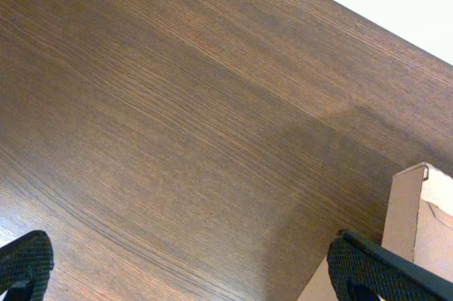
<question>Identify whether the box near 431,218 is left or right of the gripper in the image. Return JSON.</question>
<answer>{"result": "right"}</answer>
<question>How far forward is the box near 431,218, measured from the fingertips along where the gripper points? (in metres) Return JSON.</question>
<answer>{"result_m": 0.179}</answer>
